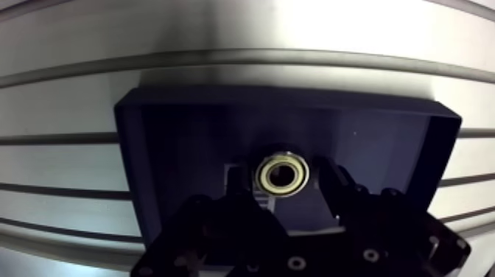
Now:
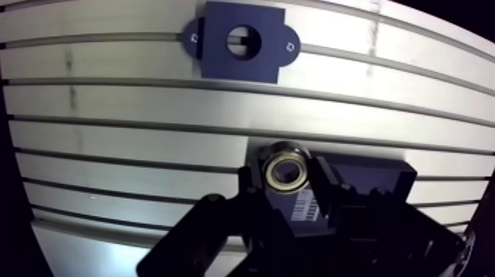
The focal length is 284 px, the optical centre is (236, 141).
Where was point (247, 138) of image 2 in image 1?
[108, 77]
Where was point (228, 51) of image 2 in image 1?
out of view
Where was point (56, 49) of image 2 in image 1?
out of view
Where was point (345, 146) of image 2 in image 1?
[306, 71]
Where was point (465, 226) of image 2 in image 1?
out of view
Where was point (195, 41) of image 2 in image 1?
out of view
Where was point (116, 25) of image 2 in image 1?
out of view
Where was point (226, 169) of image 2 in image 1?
[97, 137]
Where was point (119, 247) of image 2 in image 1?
[21, 255]
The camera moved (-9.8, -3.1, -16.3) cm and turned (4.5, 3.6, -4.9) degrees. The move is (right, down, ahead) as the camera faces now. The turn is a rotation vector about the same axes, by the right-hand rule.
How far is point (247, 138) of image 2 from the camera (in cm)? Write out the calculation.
In image 1: (108, 77)
Lens distortion: too large to triangulate
Depth by eye ≈ 32.1 cm
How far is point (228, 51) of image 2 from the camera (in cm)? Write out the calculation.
In image 1: out of view, so can't triangulate
Depth by eye ≈ 26.2 cm
